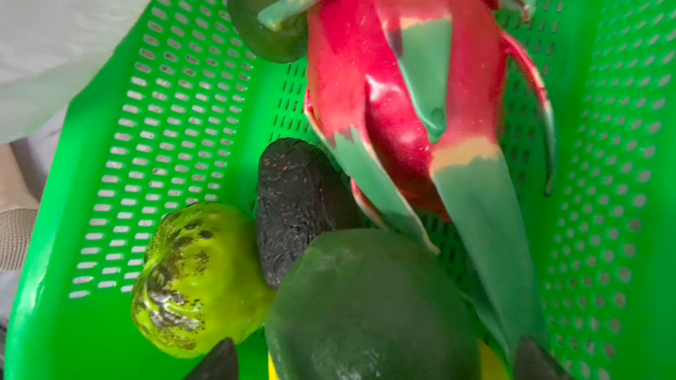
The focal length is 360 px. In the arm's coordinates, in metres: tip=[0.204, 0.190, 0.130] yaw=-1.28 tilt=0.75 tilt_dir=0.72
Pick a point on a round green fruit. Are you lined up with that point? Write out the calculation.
Round green fruit: pixel (371, 334)
Where the gripper would land if it went straight down: (372, 356)
Offset right in the image ≈ -0.001 m
Offset up in the image ≈ 0.004 m
Image right, in the arm's axes = (cos(yaw), sin(yaw)) = (cos(-1.28), sin(-1.28)) = (0.287, -0.958)
Image up, in the arm's axes = (-sin(yaw), cos(yaw)) = (0.958, 0.287)
Move = offset right × image right + offset up × image up = -0.001 × (0.287, -0.958) + 0.004 × (0.958, 0.287) = (0.004, 0.002) m
Target = tip + move = (0.204, 0.190) + (0.004, 0.002) = (0.208, 0.192) m
Distance to move = √(0.004² + 0.002²) = 0.004 m
Lined up (within 0.02 m)? 0.004 < 0.02, so yes
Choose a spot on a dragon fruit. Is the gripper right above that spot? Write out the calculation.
Dragon fruit: pixel (393, 59)
Where the gripper would land if it went straight down: (372, 356)
Offset right in the image ≈ 0.002 m
Offset up in the image ≈ 0.086 m
Image right, in the arm's axes = (cos(yaw), sin(yaw)) = (cos(-1.28), sin(-1.28)) = (0.287, -0.958)
Image up, in the arm's axes = (-sin(yaw), cos(yaw)) = (0.958, 0.287)
Move = offset right × image right + offset up × image up = 0.002 × (0.287, -0.958) + 0.086 × (0.958, 0.287) = (0.083, 0.023) m
Target = tip + move = (0.204, 0.190) + (0.083, 0.023) = (0.287, 0.213) m
Distance to move = √(0.083² + 0.023²) = 0.086 m
Lined up (within 0.02 m)? 0.086 ≥ 0.02, so no
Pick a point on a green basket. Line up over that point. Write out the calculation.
Green basket: pixel (673, 59)
Where the gripper would land if it went straight down: (372, 356)
Offset right in the image ≈ 0.087 m
Offset up in the image ≈ 0.078 m
Image right, in the arm's axes = (cos(yaw), sin(yaw)) = (cos(-1.28), sin(-1.28)) = (0.287, -0.958)
Image up, in the arm's axes = (-sin(yaw), cos(yaw)) = (0.958, 0.287)
Move = offset right × image right + offset up × image up = 0.087 × (0.287, -0.958) + 0.078 × (0.958, 0.287) = (0.100, -0.061) m
Target = tip + move = (0.204, 0.190) + (0.100, -0.061) = (0.304, 0.129) m
Distance to move = √(0.100² + (-0.061)²) = 0.117 m
Lined up already (within 0.02 m)? 0.117 ≥ 0.02, so no
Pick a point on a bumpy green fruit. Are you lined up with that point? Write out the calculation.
Bumpy green fruit: pixel (198, 279)
Where the gripper would land if it went straight down: (372, 356)
Offset right in the image ≈ -0.098 m
Offset up in the image ≈ 0.011 m
Image right, in the arm's axes = (cos(yaw), sin(yaw)) = (cos(-1.28), sin(-1.28)) = (0.287, -0.958)
Image up, in the arm's axes = (-sin(yaw), cos(yaw)) = (0.958, 0.287)
Move = offset right × image right + offset up × image up = -0.098 × (0.287, -0.958) + 0.011 × (0.958, 0.287) = (-0.018, 0.097) m
Target = tip + move = (0.204, 0.190) + (-0.018, 0.097) = (0.186, 0.287) m
Distance to move = √((-0.018)² + 0.097²) = 0.099 m
Lined up (within 0.02 m)? 0.099 ≥ 0.02, so no
